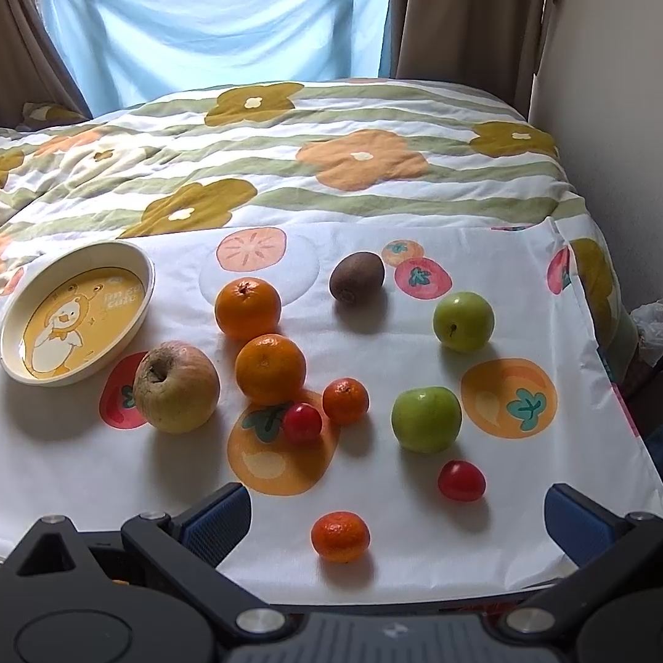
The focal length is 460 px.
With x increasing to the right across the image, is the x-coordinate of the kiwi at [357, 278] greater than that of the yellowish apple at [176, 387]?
Yes.
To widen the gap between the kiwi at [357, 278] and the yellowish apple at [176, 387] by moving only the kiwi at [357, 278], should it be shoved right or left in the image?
Right.
